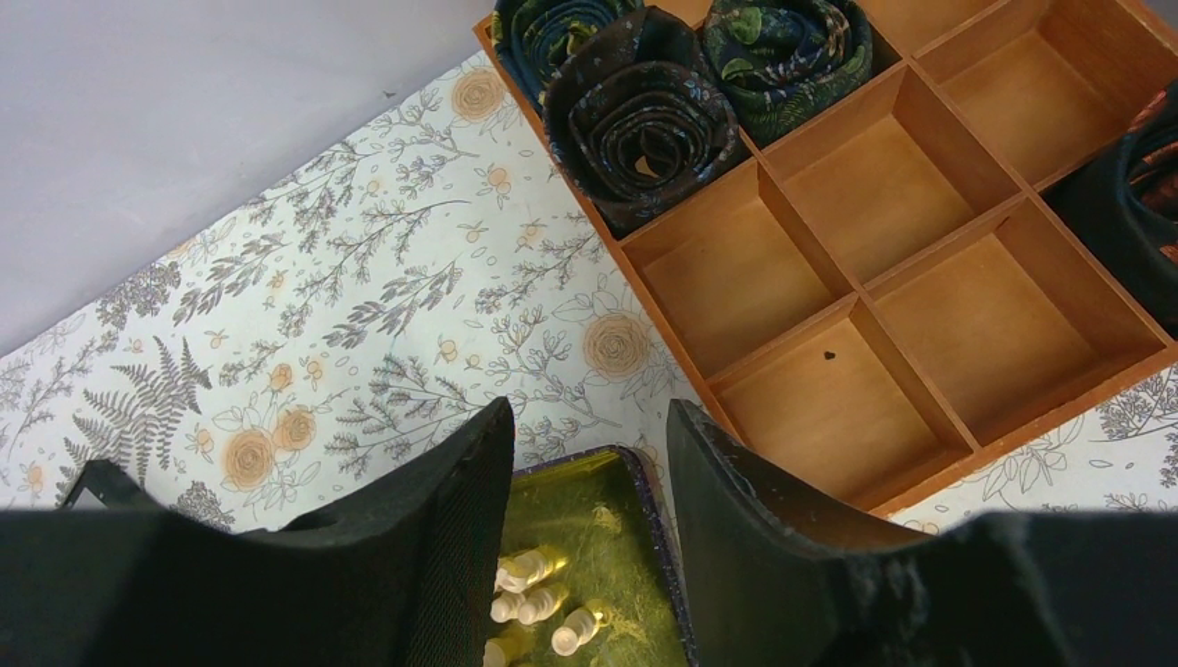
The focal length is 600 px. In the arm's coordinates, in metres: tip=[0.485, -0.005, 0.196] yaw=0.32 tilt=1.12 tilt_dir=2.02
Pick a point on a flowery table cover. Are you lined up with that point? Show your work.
Flowery table cover: at (403, 291)
Spot straight below the gripper: (684, 448)
Offset right in the picture ≈ -0.180 m
Offset up in the picture ≈ 0.104 m
Picture right, in the arm's axes = (cos(yaw), sin(yaw)) = (cos(0.32), sin(0.32)) = (0.949, 0.315)
Picture up, in the arm's axes = (-sin(yaw), cos(yaw)) = (-0.315, 0.949)
Move = offset right × picture right + offset up × picture up = -0.180 × (0.949, 0.315) + 0.104 × (-0.315, 0.949) = (-0.204, 0.042) m
New position = tip + move = (0.485, -0.005) + (-0.204, 0.042) = (0.281, 0.037) m
Distance to move = √((-0.204)² + 0.042²) = 0.208 m
Lined up (within 0.02 m)? 0.208 ≥ 0.02, so no
